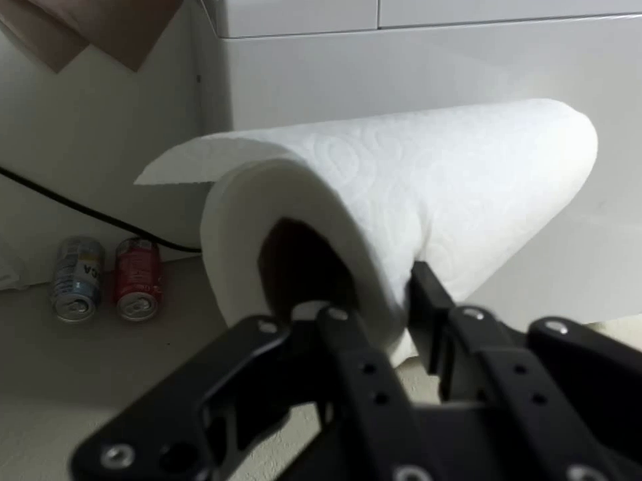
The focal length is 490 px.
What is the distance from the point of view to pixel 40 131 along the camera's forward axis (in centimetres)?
57.8

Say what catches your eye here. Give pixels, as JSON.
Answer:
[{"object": "roll", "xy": [429, 180]}]

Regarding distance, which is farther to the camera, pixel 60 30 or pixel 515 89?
pixel 60 30

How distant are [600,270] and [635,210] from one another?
77 mm

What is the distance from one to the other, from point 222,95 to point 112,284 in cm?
47.9

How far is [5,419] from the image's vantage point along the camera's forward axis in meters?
0.54

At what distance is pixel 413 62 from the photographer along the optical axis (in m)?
0.34

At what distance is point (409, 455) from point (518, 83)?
365mm

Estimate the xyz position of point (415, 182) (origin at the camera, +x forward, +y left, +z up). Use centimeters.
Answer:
(17.2, -3.2, 2.0)

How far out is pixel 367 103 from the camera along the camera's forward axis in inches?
13.78

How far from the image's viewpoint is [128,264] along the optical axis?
2.174ft

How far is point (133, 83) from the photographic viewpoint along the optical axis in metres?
0.58

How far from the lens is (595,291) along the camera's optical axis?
1.898 ft

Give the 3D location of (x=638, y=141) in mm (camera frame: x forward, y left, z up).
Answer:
(451, -276, 87)

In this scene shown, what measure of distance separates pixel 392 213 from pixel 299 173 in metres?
0.03

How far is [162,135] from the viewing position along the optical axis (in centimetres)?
62.8

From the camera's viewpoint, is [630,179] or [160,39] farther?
[160,39]

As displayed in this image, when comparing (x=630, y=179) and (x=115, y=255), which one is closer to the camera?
(x=630, y=179)
